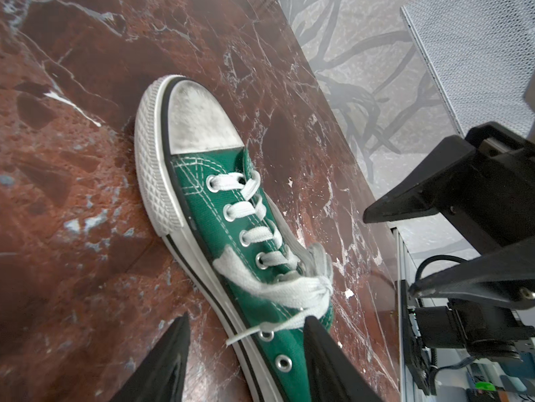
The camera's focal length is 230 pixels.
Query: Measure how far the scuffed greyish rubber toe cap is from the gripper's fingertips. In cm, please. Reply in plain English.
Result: The scuffed greyish rubber toe cap is 10.0 centimetres away.
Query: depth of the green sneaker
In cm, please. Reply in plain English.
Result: I'd say 12.9 centimetres.
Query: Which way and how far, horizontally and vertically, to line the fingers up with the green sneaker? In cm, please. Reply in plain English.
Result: Move the gripper 0.5 centimetres to the left and 1.2 centimetres up.
